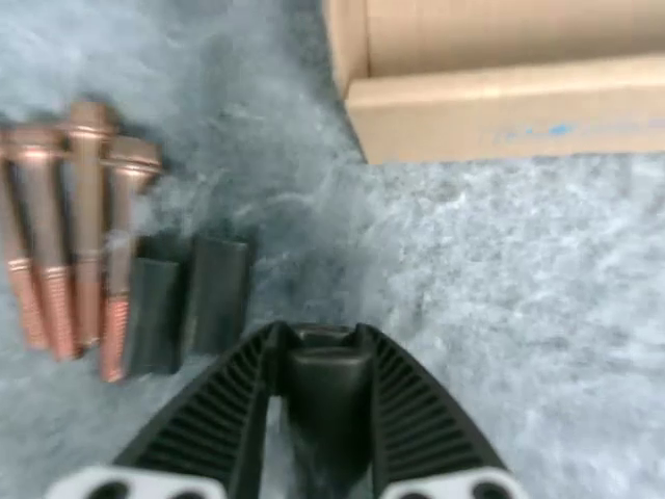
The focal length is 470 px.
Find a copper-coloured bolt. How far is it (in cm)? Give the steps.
Position in the image: (37, 153)
Endpoints: (35, 126), (51, 344)
Size in pixels = √((51 − 35)² + (344 − 126)²) = 219 px
Actual size ≈ 6.7 cm
Distance from the camera = focal length × actual size ÷ size in pixels = 470 × 6.7 ÷ 219 = 14.4 cm
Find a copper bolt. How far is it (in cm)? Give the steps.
Position in the image: (88, 127)
Endpoints: (86, 102), (101, 309)
Size in pixels = √((101 − 86)² + (309 − 102)²) = 208 px
Actual size ≈ 6.1 cm
Distance from the camera = focal length × actual size ÷ size in pixels = 470 × 6.1 ÷ 208 = 13.8 cm
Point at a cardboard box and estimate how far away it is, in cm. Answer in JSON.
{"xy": [444, 80], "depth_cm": 8.6}
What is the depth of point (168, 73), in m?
0.148
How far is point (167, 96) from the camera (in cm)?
14.8
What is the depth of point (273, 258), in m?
0.140
